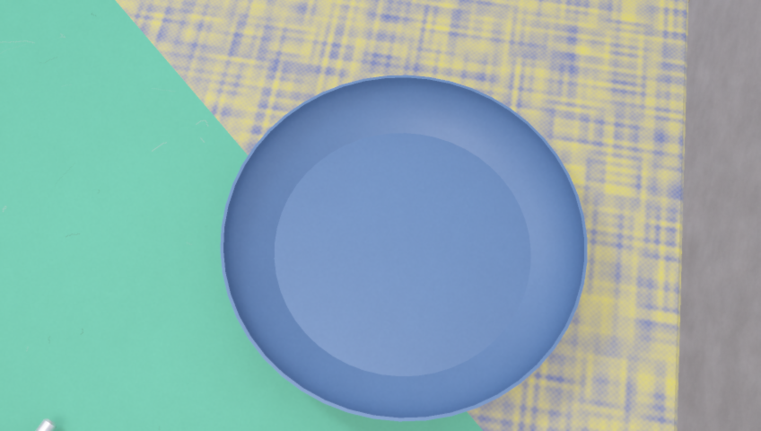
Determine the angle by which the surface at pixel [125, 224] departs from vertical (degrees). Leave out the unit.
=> 90
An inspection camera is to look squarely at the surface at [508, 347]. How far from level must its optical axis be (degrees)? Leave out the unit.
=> 59
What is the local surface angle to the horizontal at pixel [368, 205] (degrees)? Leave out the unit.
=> 0
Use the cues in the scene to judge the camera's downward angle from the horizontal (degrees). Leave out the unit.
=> 68
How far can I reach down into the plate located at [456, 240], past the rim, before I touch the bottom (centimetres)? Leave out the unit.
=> 1.7
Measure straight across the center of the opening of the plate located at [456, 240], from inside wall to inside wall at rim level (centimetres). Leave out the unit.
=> 14.2
